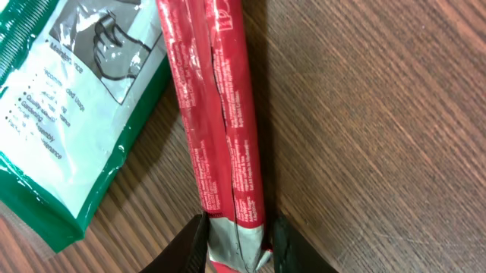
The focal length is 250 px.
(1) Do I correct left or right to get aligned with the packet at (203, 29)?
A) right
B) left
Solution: B
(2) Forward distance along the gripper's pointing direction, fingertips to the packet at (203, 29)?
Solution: 0.014 m
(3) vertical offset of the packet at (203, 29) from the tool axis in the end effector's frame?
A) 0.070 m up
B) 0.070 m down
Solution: A
